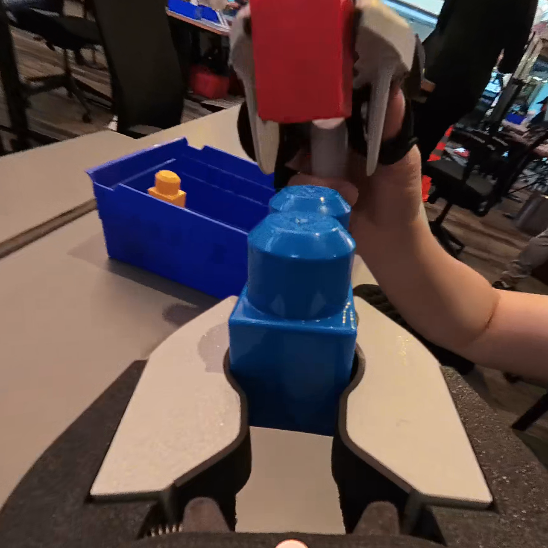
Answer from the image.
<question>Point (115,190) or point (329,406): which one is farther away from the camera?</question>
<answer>Point (115,190).</answer>
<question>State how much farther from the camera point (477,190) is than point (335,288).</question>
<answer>~2010 millimeters.</answer>
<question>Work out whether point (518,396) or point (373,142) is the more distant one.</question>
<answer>Point (518,396).</answer>
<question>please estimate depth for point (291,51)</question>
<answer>~130 millimeters.</answer>
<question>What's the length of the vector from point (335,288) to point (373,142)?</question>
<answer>~116 millimeters.</answer>
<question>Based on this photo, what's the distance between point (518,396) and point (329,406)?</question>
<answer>~1927 millimeters.</answer>
